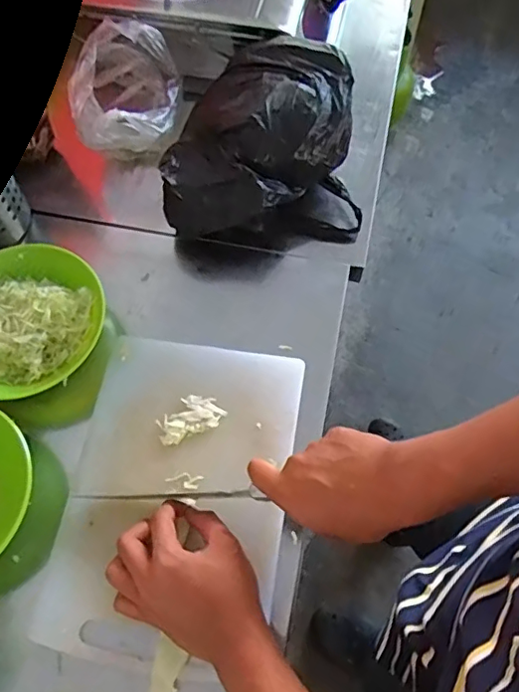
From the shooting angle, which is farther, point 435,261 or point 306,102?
point 435,261

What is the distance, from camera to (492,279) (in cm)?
148.4

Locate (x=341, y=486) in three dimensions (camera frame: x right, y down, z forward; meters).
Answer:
(0.062, 0.106, 0.421)

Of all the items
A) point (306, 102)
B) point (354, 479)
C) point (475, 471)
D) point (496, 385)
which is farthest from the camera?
point (496, 385)

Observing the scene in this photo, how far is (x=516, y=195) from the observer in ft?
5.326

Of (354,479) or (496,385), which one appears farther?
(496,385)

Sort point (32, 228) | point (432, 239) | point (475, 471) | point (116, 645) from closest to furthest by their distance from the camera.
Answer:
point (475, 471) → point (116, 645) → point (32, 228) → point (432, 239)

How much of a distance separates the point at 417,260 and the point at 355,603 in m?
0.893

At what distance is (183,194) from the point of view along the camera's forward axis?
597 mm

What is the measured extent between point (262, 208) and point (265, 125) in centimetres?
8.5

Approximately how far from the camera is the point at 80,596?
0.506 metres

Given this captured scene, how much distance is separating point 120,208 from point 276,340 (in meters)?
0.327

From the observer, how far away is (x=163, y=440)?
1.820 feet

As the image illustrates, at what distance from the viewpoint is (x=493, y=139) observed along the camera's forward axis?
1.700 metres

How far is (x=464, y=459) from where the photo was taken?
371 mm

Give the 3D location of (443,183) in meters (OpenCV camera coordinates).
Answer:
(0.545, -0.480, 1.642)

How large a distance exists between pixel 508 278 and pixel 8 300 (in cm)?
130.0

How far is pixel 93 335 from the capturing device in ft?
1.928

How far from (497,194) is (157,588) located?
5.101ft

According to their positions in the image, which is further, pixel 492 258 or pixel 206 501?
pixel 492 258

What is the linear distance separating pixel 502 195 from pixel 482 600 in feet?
5.002

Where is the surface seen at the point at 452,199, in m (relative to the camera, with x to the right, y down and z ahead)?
(0.564, -0.428, 1.622)

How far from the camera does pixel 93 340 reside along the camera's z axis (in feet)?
1.931
